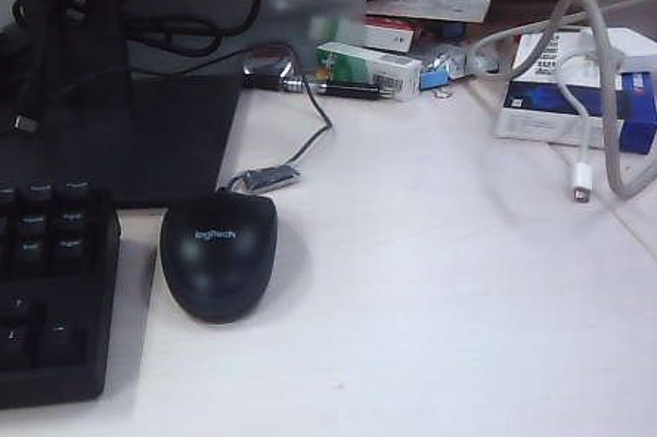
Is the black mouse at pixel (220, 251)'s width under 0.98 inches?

No.

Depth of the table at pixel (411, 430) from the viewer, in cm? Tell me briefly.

The table at pixel (411, 430) appears at a camera distance of 27.0 centimetres.

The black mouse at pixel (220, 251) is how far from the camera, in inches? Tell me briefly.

The black mouse at pixel (220, 251) is at a depth of 12.8 inches.

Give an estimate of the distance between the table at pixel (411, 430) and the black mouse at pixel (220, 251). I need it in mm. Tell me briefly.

From the table at pixel (411, 430) to the black mouse at pixel (220, 251) it is 122 millimetres.

